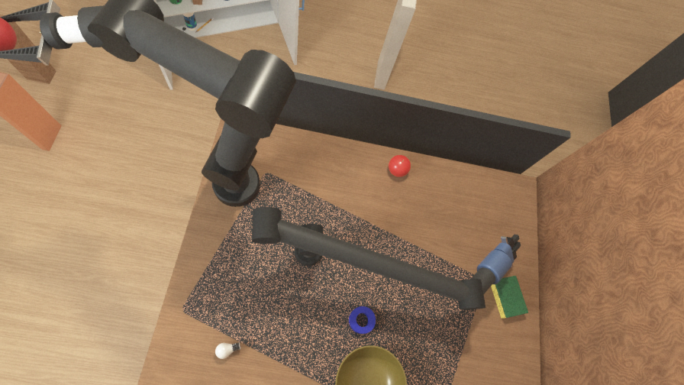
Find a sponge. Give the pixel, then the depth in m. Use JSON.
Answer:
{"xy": [509, 297], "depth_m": 1.005}

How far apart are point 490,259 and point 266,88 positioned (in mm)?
626

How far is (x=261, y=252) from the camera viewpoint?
993 millimetres

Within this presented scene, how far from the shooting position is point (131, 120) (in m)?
2.008

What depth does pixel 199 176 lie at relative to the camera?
6.407 feet

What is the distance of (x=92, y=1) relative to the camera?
7.289ft

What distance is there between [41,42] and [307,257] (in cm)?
66.3

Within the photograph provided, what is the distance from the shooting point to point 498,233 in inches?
43.08

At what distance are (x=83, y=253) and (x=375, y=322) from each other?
1.452 m

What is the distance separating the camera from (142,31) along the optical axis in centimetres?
67.4

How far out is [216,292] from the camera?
0.947 metres

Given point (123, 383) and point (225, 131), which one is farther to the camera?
point (123, 383)

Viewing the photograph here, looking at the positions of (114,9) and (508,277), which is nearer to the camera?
(114,9)

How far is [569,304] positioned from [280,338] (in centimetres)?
67.5

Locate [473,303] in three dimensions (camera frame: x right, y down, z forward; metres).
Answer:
(0.273, 0.230, 0.839)

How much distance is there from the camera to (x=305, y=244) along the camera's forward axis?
0.767m

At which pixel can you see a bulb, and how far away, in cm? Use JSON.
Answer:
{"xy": [226, 349], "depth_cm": 88.0}

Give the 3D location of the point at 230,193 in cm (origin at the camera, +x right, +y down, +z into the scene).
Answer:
(-27.6, 0.3, 99.9)

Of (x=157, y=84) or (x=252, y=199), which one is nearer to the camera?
(x=252, y=199)
